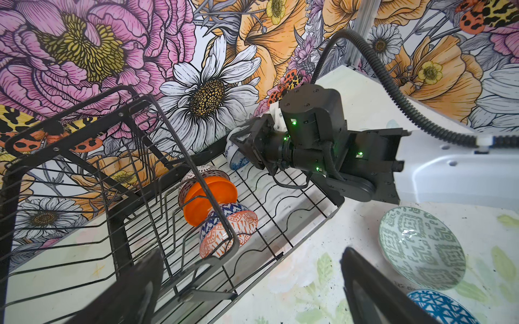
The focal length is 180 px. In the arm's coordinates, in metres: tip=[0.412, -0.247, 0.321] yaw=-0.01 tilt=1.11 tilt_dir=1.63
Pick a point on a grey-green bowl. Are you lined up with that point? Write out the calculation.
Grey-green bowl: at (421, 246)
Going straight down, the gripper lands at: (273, 290)
Offset right in the image ~ 0.273 m
Offset up in the image ~ 0.058 m
Image right, in the arm's axes = (cos(yaw), sin(yaw)) = (cos(-0.01), sin(-0.01)) = (1.000, -0.010)
Image up, in the arm's axes = (-sin(yaw), cos(yaw)) = (0.010, 1.000)
Move = offset right * image right + offset up * image up = 0.273 * (1.000, -0.010) + 0.058 * (0.010, 1.000) = (0.274, 0.055) m
New position = tip + move = (0.412, -0.247) + (0.274, 0.055) = (0.686, -0.192) m
Distance to move = sqrt(0.274**2 + 0.055**2) = 0.279 m
Lined up (within 0.02 m)? 0.279 >= 0.02, so no
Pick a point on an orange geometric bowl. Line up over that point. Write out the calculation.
Orange geometric bowl: at (244, 222)
Going straight down, the gripper lands at: (273, 290)
Offset right in the image ~ -0.042 m
Offset up in the image ~ 0.093 m
Image right, in the arm's axes = (cos(yaw), sin(yaw)) = (cos(-0.01), sin(-0.01)) = (1.000, -0.010)
Image up, in the arm's axes = (-sin(yaw), cos(yaw)) = (0.010, 1.000)
Move = offset right * image right + offset up * image up = -0.042 * (1.000, -0.010) + 0.093 * (0.010, 1.000) = (-0.041, 0.093) m
New position = tip + move = (0.412, -0.247) + (-0.041, 0.093) = (0.371, -0.154) m
Distance to move = sqrt((-0.041)**2 + 0.093**2) = 0.102 m
Lined up already (within 0.02 m)? 0.102 >= 0.02, so no
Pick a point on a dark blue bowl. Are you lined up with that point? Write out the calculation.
Dark blue bowl: at (443, 307)
Going straight down, the gripper lands at: (273, 290)
Offset right in the image ~ 0.249 m
Offset up in the image ~ -0.024 m
Image right, in the arm's axes = (cos(yaw), sin(yaw)) = (cos(-0.01), sin(-0.01)) = (1.000, -0.010)
Image up, in the arm's axes = (-sin(yaw), cos(yaw)) = (0.010, 1.000)
Move = offset right * image right + offset up * image up = 0.249 * (1.000, -0.010) + (-0.024) * (0.010, 1.000) = (0.249, -0.026) m
New position = tip + move = (0.412, -0.247) + (0.249, -0.026) = (0.661, -0.273) m
Distance to move = sqrt(0.249**2 + (-0.026)**2) = 0.250 m
Lined up (within 0.02 m)? 0.250 >= 0.02, so no
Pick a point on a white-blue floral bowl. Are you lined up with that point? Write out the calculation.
White-blue floral bowl: at (235, 159)
Going straight down, the gripper lands at: (273, 290)
Offset right in the image ~ -0.077 m
Offset up in the image ~ 0.259 m
Image right, in the arm's axes = (cos(yaw), sin(yaw)) = (cos(-0.01), sin(-0.01)) = (1.000, -0.010)
Image up, in the arm's axes = (-sin(yaw), cos(yaw)) = (0.010, 1.000)
Move = offset right * image right + offset up * image up = -0.077 * (1.000, -0.010) + 0.259 * (0.010, 1.000) = (-0.074, 0.260) m
New position = tip + move = (0.412, -0.247) + (-0.074, 0.260) = (0.338, 0.013) m
Distance to move = sqrt((-0.074)**2 + 0.260**2) = 0.270 m
Lined up (within 0.02 m)? 0.270 >= 0.02, so no
